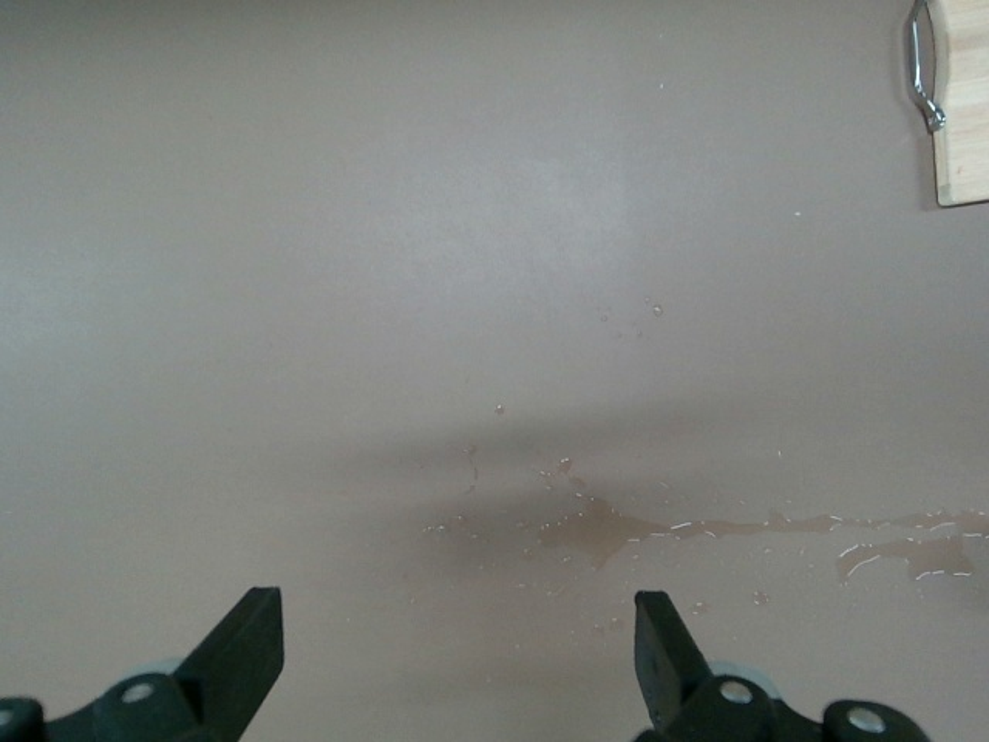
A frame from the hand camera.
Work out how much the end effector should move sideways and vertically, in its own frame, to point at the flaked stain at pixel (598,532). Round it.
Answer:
10 centimetres right, then 11 centimetres down
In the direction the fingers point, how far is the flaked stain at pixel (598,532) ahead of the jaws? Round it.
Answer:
35 centimetres
